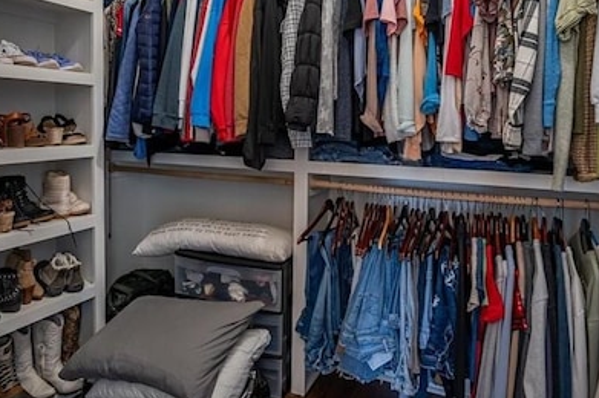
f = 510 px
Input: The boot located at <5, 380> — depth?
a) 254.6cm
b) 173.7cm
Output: b
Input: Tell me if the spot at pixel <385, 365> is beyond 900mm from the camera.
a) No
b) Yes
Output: b
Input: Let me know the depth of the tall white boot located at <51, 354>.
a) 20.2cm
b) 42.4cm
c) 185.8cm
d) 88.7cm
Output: c
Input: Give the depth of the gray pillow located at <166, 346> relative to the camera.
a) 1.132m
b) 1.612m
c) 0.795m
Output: b
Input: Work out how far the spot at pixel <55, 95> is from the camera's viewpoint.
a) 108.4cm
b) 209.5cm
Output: b
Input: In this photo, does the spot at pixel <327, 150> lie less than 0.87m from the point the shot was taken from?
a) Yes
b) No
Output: b
